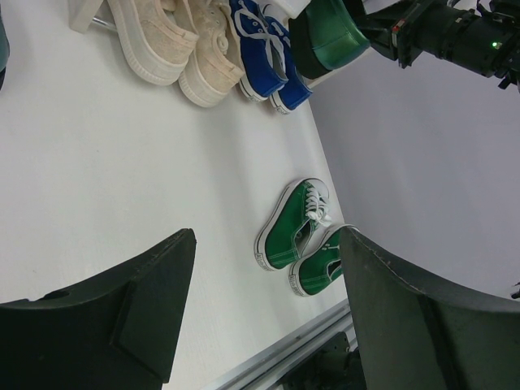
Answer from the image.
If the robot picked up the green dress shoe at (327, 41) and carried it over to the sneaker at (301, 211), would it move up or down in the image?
down

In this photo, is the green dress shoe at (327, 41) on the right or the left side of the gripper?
right

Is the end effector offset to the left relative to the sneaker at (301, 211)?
Yes.

